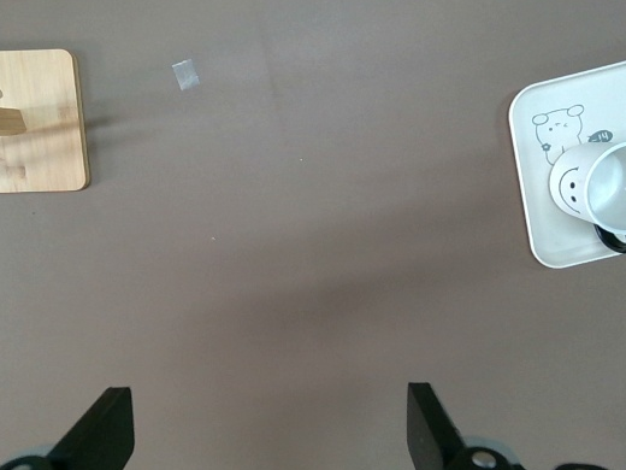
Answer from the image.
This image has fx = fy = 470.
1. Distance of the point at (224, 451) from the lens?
Roughly 0.621 m
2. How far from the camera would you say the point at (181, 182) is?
Roughly 0.548 m
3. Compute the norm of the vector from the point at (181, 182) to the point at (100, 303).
Roughly 0.186 m
